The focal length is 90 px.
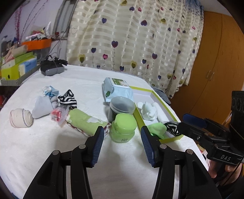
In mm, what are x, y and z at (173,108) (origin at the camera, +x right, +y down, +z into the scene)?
(678, 63, 1109)

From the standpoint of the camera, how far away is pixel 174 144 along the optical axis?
0.25 meters

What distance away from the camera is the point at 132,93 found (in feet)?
1.07

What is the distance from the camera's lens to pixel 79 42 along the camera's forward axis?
0.56m

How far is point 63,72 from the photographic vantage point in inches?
17.30

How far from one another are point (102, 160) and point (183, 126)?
16.5 cm

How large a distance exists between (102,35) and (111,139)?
0.75 meters

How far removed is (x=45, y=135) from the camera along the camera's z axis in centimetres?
16.1

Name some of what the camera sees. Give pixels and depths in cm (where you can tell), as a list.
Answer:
- cream roll (20, 117)
- pale blue sock (41, 107): 17.5 cm
- green rolled cloth (85, 121): 19.7 cm
- green jar (123, 128): 18.8 cm
- dark lidded tub (121, 108): 24.0 cm
- striped sock (67, 99): 22.0 cm

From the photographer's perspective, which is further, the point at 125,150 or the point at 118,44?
the point at 118,44

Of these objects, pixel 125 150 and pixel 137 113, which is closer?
pixel 125 150

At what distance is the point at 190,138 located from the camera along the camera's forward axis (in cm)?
29.2

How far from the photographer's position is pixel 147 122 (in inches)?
11.99

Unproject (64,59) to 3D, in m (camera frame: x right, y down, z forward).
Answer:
(-0.442, -0.345, 0.572)

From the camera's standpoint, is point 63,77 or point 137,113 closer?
point 137,113

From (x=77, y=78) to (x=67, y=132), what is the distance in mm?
313

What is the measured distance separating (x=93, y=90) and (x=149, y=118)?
24.7 cm

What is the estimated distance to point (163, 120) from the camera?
0.999 ft
